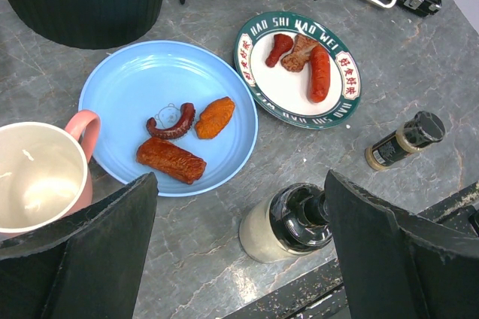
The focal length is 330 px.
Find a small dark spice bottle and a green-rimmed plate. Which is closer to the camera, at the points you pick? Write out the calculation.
Small dark spice bottle: pixel (420, 132), depth: about 37.4 cm
Green-rimmed plate: pixel (277, 85), depth: about 45.9 cm
Comparison: 37.4 < 45.9
Closer: small dark spice bottle
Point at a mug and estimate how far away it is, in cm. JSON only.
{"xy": [22, 181], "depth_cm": 28.4}
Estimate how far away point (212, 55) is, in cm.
41.6
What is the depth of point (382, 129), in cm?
49.8
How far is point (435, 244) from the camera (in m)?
0.07
